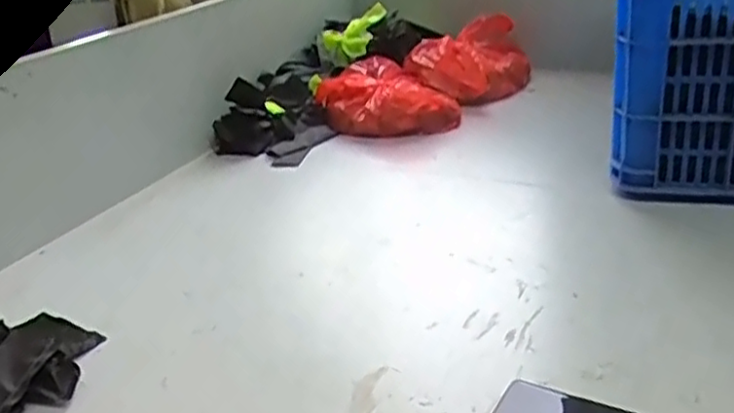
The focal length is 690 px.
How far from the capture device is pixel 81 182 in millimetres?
1284

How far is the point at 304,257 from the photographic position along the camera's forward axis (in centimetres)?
82.9

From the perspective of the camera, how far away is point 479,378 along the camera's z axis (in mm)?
609

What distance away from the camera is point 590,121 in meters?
1.074

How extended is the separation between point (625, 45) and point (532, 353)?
1.256ft

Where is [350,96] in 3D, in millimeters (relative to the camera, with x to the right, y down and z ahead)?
(-28, -190, 1200)

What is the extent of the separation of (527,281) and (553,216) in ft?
0.488

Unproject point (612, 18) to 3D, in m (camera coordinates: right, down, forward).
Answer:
(0.306, -0.234, 0.862)

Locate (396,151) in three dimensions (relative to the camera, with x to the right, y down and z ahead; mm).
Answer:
(47, -88, 1105)

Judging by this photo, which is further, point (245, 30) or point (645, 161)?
point (245, 30)

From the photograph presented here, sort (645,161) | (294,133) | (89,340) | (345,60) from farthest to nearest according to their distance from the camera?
1. (345,60)
2. (294,133)
3. (645,161)
4. (89,340)

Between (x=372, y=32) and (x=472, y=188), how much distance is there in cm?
55.4

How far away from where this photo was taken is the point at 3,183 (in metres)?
1.269

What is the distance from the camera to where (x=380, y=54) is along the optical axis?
130.8 cm

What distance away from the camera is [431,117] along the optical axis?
113.6 cm

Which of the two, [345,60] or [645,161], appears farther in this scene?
[345,60]

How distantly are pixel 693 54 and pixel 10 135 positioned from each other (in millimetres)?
1122

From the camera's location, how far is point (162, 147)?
49.22 inches

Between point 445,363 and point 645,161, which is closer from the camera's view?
point 445,363

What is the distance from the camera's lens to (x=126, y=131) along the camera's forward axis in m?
1.258

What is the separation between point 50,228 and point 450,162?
0.771 metres

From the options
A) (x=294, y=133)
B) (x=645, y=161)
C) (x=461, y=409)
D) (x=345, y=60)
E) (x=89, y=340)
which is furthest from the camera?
(x=345, y=60)

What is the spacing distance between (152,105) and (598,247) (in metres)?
0.806
